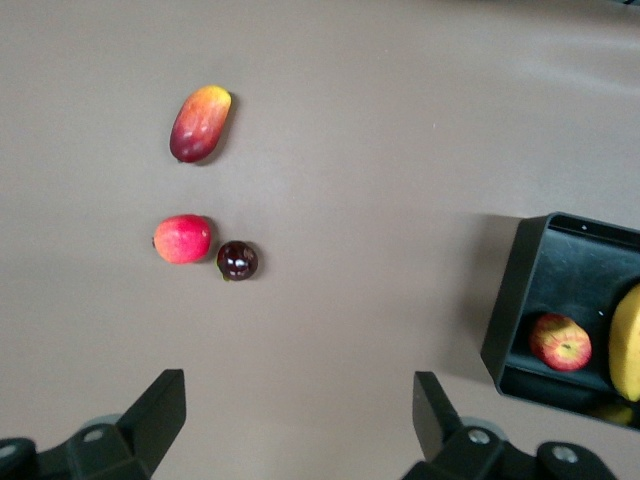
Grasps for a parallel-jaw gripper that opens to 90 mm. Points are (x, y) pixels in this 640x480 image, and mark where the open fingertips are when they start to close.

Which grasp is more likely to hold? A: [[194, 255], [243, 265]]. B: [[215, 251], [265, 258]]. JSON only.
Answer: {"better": "B", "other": "finger_hits_object"}

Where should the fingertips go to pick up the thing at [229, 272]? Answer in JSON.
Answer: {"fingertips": [[229, 235], [250, 283]]}

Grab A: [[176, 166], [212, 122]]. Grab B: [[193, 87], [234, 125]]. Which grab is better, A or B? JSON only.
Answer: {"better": "B", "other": "finger_hits_object"}

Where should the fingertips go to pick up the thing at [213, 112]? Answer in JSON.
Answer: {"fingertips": [[174, 116], [228, 136]]}

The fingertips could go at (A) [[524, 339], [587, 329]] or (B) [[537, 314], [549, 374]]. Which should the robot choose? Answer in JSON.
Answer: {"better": "A", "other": "blocked"}

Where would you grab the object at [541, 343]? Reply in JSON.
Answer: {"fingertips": [[536, 365], [576, 314]]}

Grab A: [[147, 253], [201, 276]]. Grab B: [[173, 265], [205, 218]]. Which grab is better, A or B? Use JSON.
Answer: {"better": "B", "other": "slips"}

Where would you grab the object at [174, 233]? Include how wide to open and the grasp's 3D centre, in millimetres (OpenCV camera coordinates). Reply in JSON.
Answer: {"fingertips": [[179, 208], [191, 268]], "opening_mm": 90, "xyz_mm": [-203, -8, 572]}

